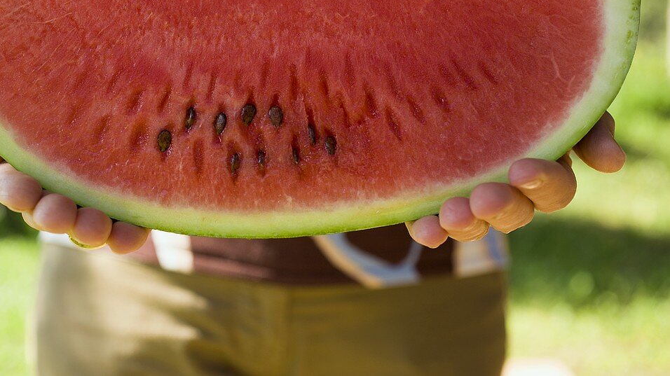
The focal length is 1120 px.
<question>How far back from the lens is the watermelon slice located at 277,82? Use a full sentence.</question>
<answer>Judging by eye, the watermelon slice located at 277,82 is 679 mm from the camera.</answer>
